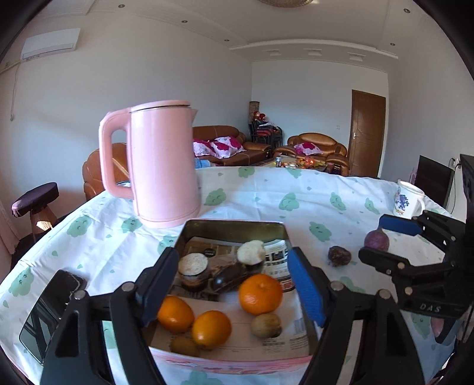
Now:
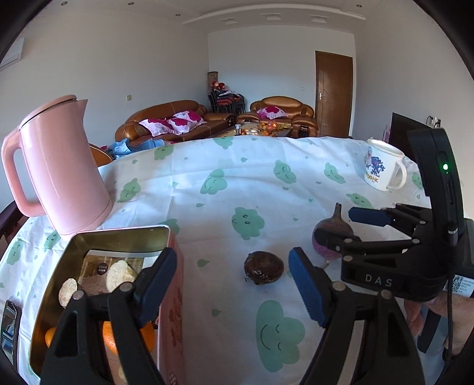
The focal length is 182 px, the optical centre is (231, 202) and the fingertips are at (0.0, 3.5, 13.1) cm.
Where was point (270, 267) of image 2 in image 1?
[345, 254]
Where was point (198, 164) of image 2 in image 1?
[276, 186]
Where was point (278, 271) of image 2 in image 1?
[349, 257]
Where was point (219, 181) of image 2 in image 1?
[293, 202]
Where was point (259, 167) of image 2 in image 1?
[319, 195]
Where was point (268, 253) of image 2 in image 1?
[341, 247]
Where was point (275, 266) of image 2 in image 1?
[347, 254]
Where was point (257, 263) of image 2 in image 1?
[338, 251]
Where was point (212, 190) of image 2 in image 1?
[288, 208]
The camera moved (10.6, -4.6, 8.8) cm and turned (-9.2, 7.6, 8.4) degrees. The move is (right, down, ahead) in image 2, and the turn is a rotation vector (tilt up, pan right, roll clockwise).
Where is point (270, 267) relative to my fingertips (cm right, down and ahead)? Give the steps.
In image 1: (345, 254)
Lens distortion: too large to triangulate
Depth ≈ 16.1 cm
Right of the camera ≈ 3.6 cm
Down from the camera ≈ 6.1 cm
From the fingertips = (right, down, depth) - fingertips = (3.6, 6.1, 16.1) - (0.0, 3.5, 13.1) = (3.6, 2.6, 3.0) cm
Between the fingers? no
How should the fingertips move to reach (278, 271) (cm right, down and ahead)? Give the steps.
In image 1: (349, 257)
Lens distortion: too large to triangulate
Depth ≈ 16.0 cm
Right of the camera ≈ 4.4 cm
Down from the camera ≈ 6.5 cm
From the fingertips = (right, down, depth) - fingertips = (4.4, 6.5, 16.0) - (0.0, 3.5, 13.1) = (4.4, 3.0, 2.9) cm
Between the fingers? no
